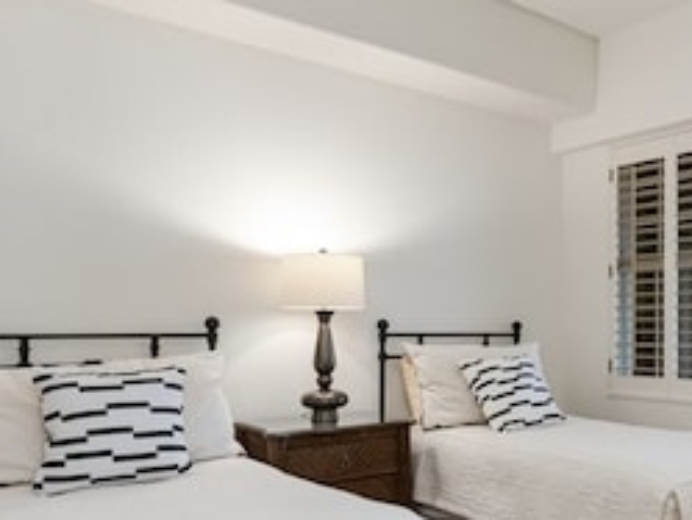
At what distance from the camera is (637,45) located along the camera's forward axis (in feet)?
13.8

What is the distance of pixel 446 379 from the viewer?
12.4 feet

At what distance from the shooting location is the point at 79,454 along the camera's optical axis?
268 centimetres

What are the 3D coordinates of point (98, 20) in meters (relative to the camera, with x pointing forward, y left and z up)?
(3.59, 0.92, 0.95)

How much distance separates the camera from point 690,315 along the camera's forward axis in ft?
12.8

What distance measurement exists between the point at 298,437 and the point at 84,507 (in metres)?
1.09

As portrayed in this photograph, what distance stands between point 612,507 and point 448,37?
2455mm

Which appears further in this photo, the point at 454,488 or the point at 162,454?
the point at 454,488

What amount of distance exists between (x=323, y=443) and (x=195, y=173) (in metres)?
1.33

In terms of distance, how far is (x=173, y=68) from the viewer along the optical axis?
3718 millimetres

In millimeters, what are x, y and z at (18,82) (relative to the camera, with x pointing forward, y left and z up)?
(3434, 1167, 656)

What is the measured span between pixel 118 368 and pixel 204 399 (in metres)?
0.31

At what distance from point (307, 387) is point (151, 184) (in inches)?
46.0

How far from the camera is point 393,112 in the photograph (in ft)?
14.1

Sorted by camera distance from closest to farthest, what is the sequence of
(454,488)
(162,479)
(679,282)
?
1. (162,479)
2. (454,488)
3. (679,282)

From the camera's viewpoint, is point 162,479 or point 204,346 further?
point 204,346

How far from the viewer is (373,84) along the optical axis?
4227 mm

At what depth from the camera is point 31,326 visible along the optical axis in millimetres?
3371

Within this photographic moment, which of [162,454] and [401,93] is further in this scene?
[401,93]

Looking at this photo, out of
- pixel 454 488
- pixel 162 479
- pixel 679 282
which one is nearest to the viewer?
pixel 162 479

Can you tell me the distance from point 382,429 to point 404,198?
1.39 metres

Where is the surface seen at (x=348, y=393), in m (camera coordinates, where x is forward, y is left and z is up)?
(4.05, -0.05, -0.70)

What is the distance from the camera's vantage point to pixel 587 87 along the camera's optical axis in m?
4.44
